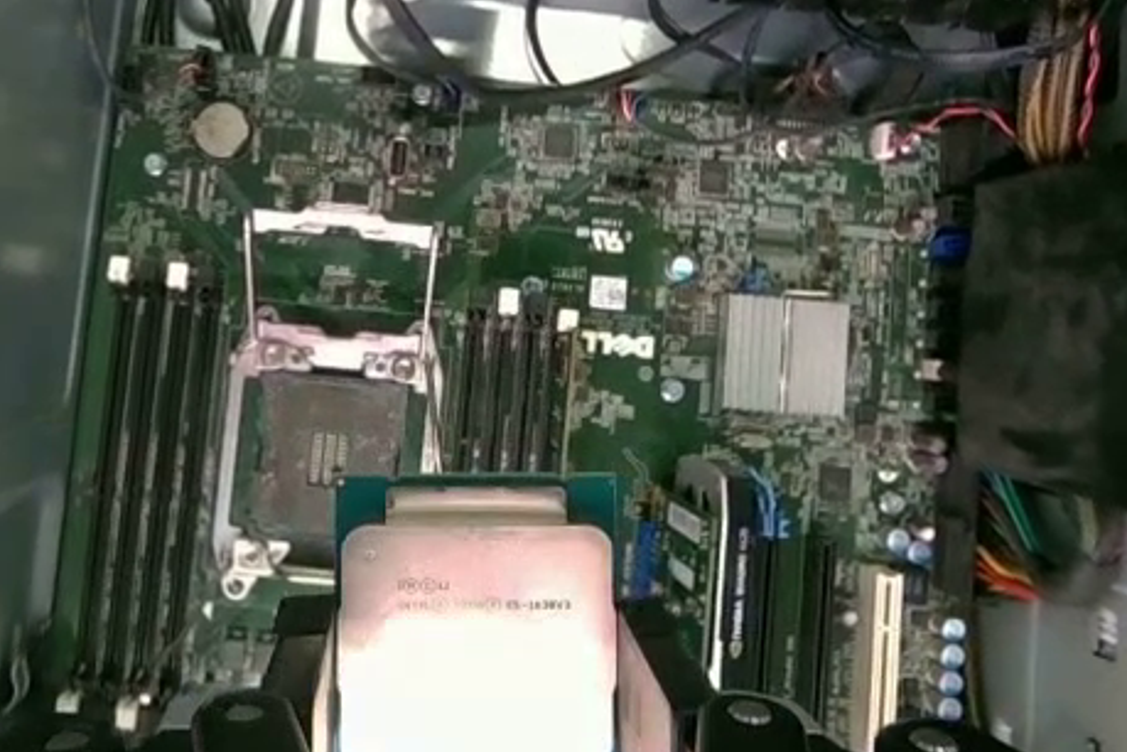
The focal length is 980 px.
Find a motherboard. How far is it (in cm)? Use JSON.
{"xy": [367, 274], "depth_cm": 35.3}
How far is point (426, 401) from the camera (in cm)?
34.6
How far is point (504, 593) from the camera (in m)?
0.15
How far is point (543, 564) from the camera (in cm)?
14.9
